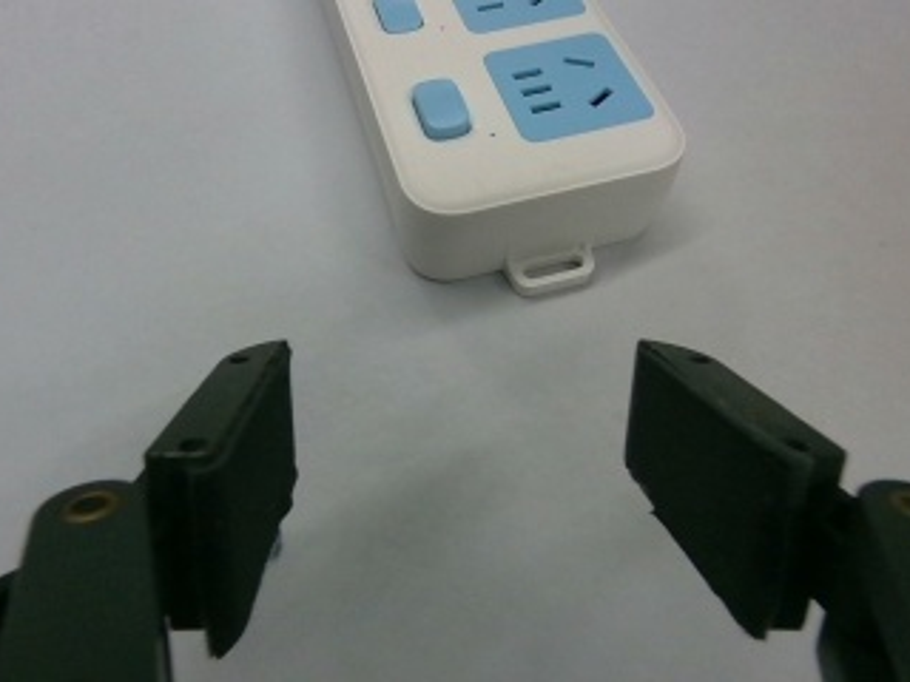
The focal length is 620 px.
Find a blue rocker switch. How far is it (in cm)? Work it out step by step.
Pixel: (439, 106)
Endpoints: (418, 118), (463, 100)
Size in pixels = sqrt((463 - 418)^2 + (118 - 100)^2) = 48 px
True size ≈ 1.2 cm
Depth = focal length * true size / size in pixels = 620 * 1.2 / 48 = 15.5 cm
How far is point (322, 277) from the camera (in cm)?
16.4
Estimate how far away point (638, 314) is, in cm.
15.7
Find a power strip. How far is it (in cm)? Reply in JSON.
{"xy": [527, 137], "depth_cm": 14.7}
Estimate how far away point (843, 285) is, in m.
0.160
